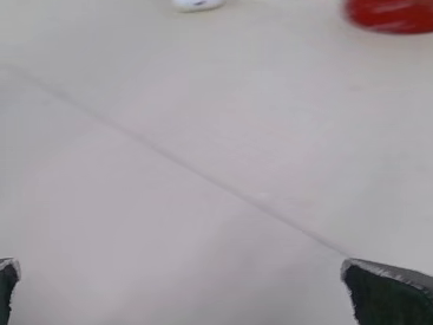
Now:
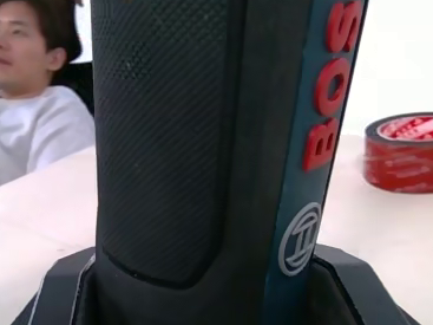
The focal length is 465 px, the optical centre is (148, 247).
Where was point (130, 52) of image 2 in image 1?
moved
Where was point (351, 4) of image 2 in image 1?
moved
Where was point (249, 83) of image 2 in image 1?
out of view
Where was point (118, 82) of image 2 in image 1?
moved
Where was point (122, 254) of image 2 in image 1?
out of view
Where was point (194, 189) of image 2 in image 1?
out of view
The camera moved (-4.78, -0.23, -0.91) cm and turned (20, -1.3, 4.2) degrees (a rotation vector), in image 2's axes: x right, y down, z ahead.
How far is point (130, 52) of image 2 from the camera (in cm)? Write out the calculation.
Match in image 1: it moved, so can't triangulate
Estimated depth: about 5.9 cm
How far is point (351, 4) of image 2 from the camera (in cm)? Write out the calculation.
Match in image 1: it moved, so can't triangulate
Estimated depth: about 5.5 cm
